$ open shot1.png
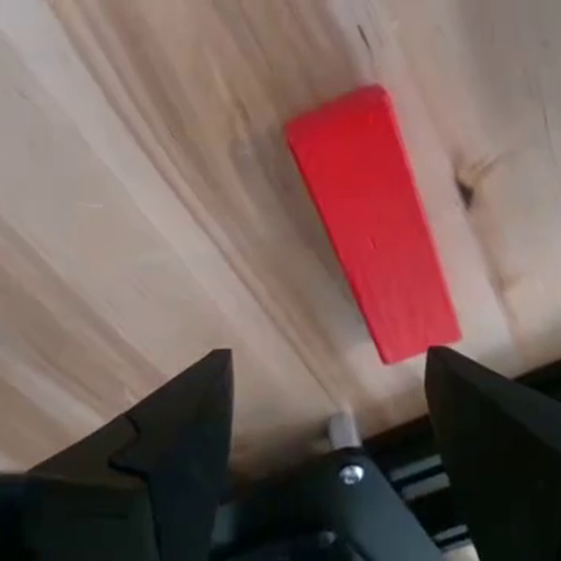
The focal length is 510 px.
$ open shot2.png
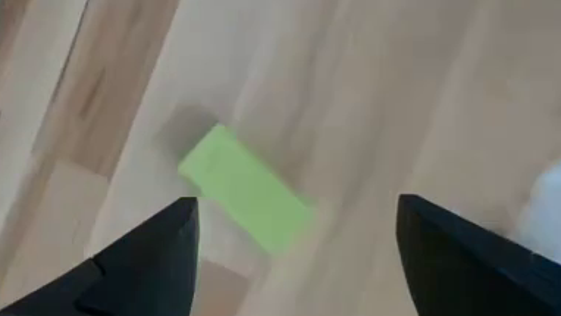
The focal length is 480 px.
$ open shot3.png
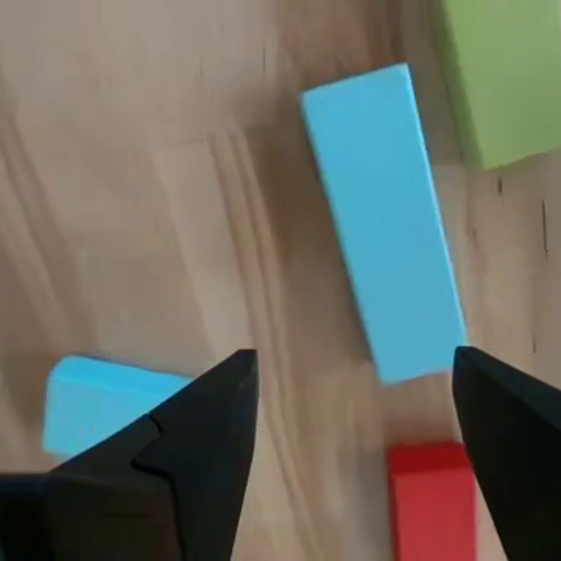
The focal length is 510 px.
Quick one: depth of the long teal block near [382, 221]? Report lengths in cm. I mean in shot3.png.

14.2

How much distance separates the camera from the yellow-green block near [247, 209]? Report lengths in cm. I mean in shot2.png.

22.1

